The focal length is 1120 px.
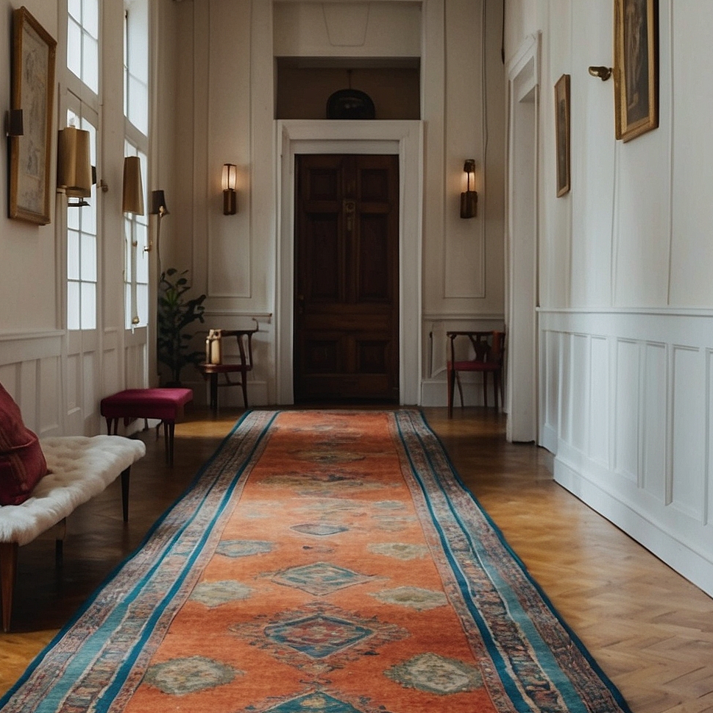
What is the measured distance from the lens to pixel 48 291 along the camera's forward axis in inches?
245

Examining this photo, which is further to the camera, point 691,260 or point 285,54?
point 285,54

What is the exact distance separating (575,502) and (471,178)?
6.08 metres

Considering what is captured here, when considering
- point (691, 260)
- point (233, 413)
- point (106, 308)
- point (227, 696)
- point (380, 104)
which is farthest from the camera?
point (380, 104)

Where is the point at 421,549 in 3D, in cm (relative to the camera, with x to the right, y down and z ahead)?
(29, 84, 488)

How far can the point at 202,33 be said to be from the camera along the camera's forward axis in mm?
11688

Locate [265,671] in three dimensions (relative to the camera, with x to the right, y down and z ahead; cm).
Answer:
(-26, 89, 314)

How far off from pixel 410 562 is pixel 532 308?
4.94 metres

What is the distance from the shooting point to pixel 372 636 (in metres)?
3.52

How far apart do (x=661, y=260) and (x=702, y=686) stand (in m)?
2.39

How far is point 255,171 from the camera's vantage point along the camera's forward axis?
1186cm

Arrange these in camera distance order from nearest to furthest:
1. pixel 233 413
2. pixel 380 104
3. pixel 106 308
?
pixel 106 308 < pixel 233 413 < pixel 380 104

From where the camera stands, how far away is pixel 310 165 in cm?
1261

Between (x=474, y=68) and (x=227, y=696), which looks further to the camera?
(x=474, y=68)

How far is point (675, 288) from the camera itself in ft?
15.7

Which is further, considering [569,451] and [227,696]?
[569,451]

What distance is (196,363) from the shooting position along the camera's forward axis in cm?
1140

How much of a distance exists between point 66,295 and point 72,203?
56cm

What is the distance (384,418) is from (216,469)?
3540mm

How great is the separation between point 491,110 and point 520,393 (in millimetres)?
3919

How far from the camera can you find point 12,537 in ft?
11.8

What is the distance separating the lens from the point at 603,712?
283 centimetres

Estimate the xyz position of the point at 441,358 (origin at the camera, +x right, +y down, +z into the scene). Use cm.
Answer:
(91, 3, 1196)
